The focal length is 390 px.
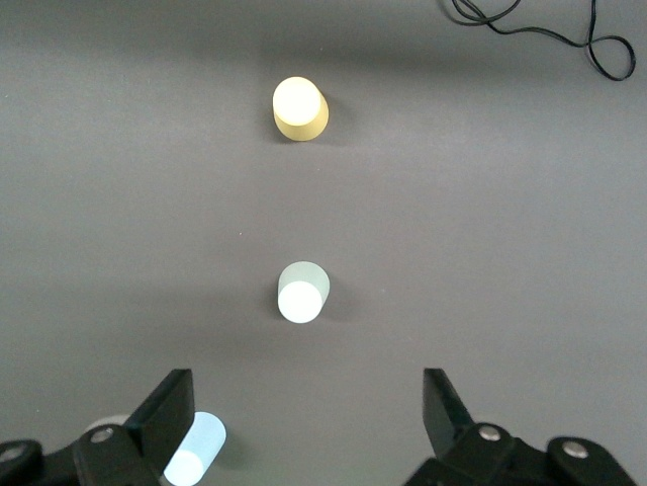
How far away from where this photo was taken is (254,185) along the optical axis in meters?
0.564

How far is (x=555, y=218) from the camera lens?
56.9 cm

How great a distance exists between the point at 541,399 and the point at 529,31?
1.791 ft

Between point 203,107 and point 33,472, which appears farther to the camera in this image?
point 203,107

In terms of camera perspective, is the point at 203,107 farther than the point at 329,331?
No

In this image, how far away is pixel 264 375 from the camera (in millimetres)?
609

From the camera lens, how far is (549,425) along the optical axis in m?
0.619

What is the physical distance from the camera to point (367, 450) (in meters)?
0.627

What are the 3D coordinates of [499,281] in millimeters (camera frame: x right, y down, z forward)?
(260, 56, 584)

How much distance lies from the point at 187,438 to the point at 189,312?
181 mm

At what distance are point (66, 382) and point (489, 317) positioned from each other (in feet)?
2.192

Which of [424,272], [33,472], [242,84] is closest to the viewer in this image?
[33,472]

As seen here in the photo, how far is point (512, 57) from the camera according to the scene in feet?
1.761

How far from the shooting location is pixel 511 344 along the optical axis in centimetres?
59.9

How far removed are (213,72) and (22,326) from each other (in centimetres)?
48.4

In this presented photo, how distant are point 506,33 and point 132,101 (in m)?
0.528

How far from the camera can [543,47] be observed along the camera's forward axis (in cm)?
53.4

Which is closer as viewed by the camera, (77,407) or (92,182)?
(92,182)

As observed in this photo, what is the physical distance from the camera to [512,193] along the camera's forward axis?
56.4 centimetres

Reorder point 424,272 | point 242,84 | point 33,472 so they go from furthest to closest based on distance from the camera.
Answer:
1. point 424,272
2. point 242,84
3. point 33,472

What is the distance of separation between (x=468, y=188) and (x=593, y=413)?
16.37 inches

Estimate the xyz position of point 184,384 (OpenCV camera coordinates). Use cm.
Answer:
(-5.2, 5.1, 14.3)

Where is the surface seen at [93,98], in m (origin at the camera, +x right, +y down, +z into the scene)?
(-0.328, -0.205, 0.547)
